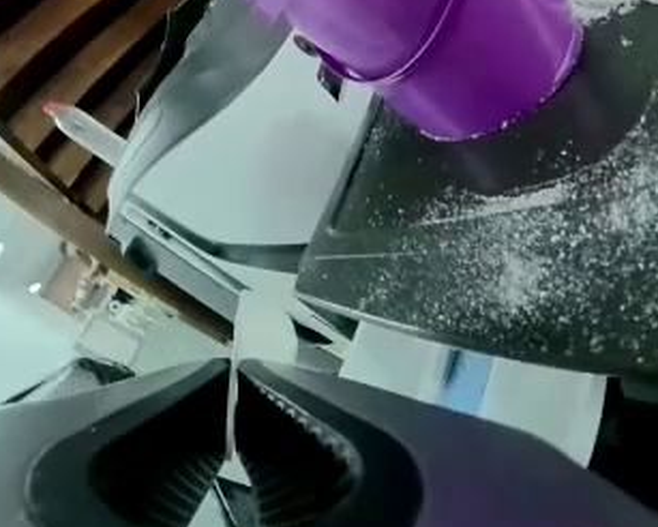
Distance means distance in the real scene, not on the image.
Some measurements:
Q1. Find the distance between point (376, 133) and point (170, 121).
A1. 0.286 m

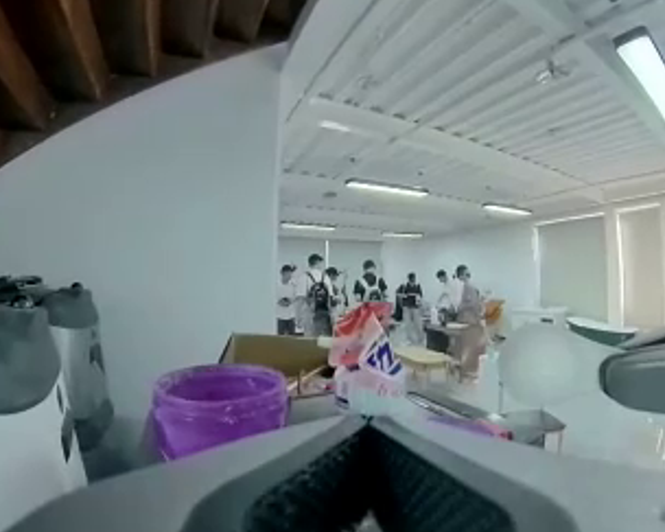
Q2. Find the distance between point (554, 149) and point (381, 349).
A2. 3.750 m

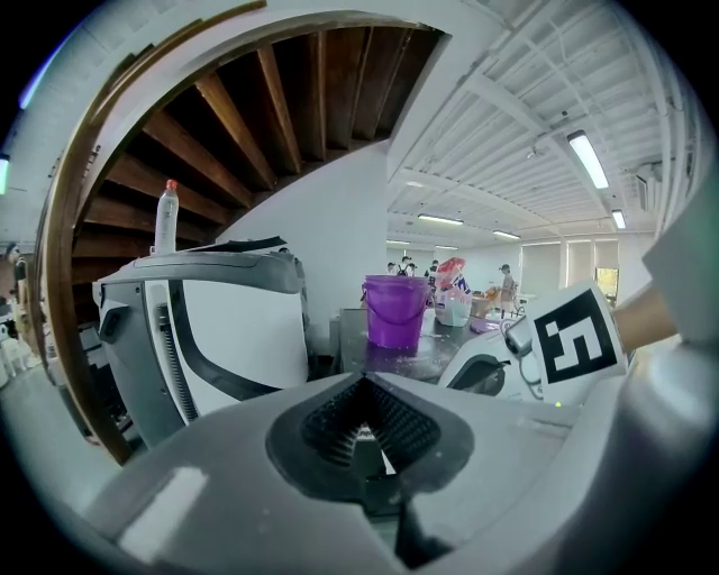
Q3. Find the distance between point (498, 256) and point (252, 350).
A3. 6.351 m

